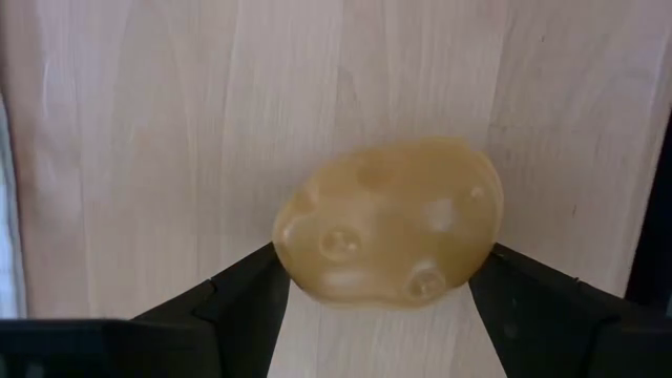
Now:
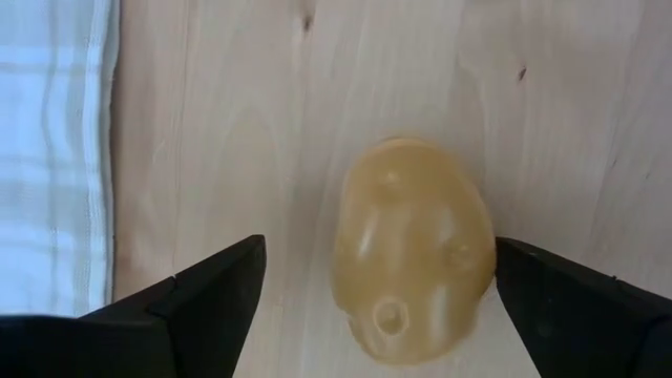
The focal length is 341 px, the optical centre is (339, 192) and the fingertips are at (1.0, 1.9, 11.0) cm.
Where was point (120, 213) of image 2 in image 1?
[15, 130]
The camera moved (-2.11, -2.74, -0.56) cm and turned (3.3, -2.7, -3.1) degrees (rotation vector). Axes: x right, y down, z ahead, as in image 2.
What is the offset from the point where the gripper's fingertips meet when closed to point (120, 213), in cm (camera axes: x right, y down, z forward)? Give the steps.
Same point in image 1: (15, 130)
Lens distortion: small
Corrected for the turn = (15, 130) rotated by (-3.3, 2.7, 3.1) degrees = (50, 136)
Parallax in y = 136 − 213 = -77 px
Pixels from centre = 136 − 192 = -56 px
Depth = (focal length × move down − pixels from centre × move ahead) ÷ parallax = (341 × (-2.74) − (-56) × (-0.56)) ÷ (-77) = (-934.34 − 31.36) ÷ (-77) = -965.7 ÷ (-77) = 12.5 cm
Right of the camera = (x − centre x) × depth ÷ focal length = (120 − 339) × 12.5 ÷ 341 = -8.0 cm
Down from the camera = (y − centre y) × depth ÷ focal length = (213 − 192) × 12.5 ÷ 341 = 0.8 cm
Offset = (right, down, depth) − fingertips = (-8.0, 0.8, 12.5) − (1.0, 1.9, 11.0) = (-9.0, -1.1, 1.5) cm
Between the fingers? no
